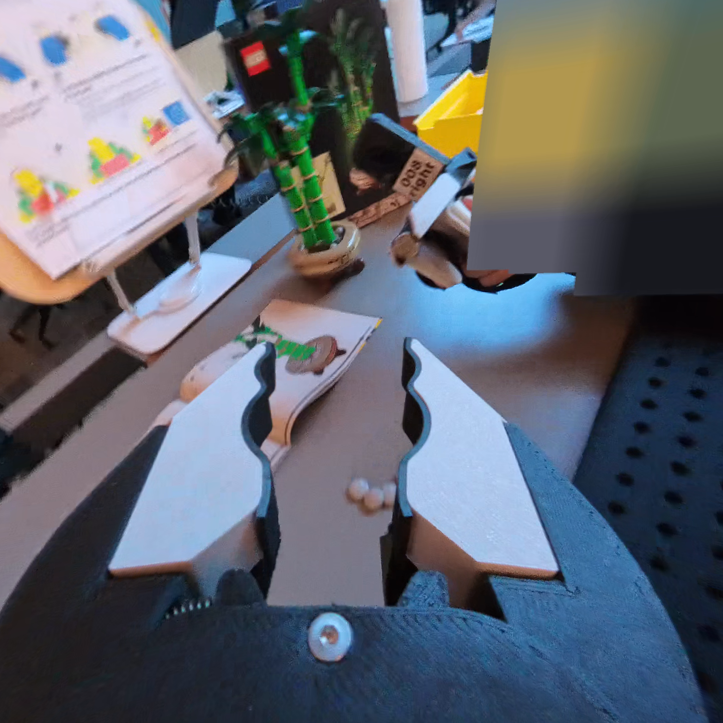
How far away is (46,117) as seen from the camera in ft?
1.304

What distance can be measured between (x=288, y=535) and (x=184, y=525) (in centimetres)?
24.9

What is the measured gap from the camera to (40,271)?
39.5 centimetres

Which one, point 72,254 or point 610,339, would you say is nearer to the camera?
point 610,339

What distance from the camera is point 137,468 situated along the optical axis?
3.03 inches

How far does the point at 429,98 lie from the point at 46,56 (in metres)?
0.770

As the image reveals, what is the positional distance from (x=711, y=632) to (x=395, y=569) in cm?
16.3

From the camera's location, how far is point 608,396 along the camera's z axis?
0.294 metres

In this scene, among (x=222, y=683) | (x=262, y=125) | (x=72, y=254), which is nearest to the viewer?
(x=222, y=683)

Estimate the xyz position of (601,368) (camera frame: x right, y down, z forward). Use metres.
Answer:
(0.200, 0.008, 0.327)

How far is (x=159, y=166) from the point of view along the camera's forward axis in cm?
47.0

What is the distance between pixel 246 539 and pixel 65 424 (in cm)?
53.0

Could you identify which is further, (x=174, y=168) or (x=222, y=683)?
(x=174, y=168)

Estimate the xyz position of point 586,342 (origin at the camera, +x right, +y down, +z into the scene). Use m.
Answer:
(0.201, -0.015, 0.350)

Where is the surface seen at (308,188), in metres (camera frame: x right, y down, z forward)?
(-0.064, -0.198, 0.437)

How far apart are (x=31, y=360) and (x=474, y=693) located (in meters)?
2.798

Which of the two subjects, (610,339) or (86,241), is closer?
(610,339)

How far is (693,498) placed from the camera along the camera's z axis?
0.745 ft

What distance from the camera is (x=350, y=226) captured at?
50.4cm

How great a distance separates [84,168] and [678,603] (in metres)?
0.633

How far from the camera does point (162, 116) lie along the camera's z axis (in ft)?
1.556

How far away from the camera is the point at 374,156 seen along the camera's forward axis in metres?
0.347

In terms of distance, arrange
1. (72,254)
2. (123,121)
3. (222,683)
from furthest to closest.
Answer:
(123,121)
(72,254)
(222,683)
